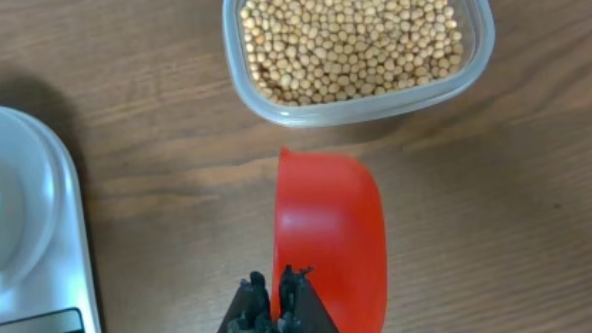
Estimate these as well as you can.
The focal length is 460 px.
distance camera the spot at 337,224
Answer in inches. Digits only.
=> 4.4
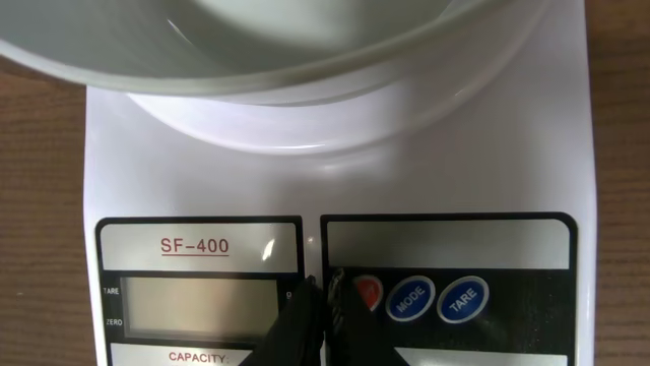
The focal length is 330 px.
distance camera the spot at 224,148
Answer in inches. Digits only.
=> 3.9
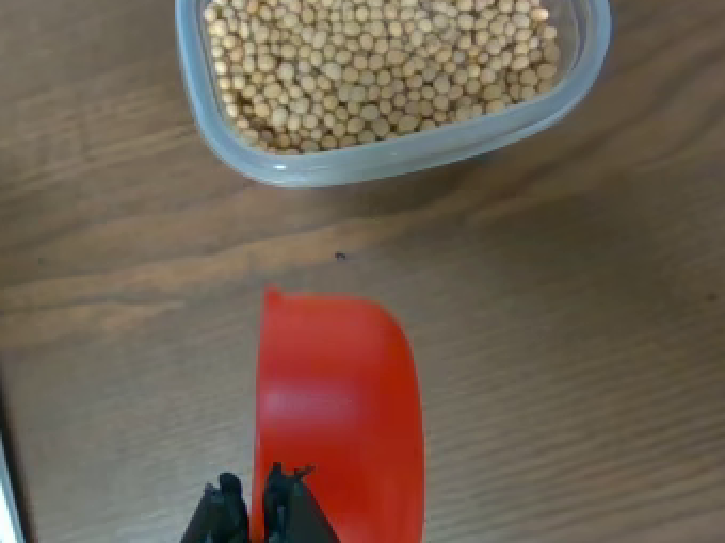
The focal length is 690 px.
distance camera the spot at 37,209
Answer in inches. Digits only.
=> 12.8
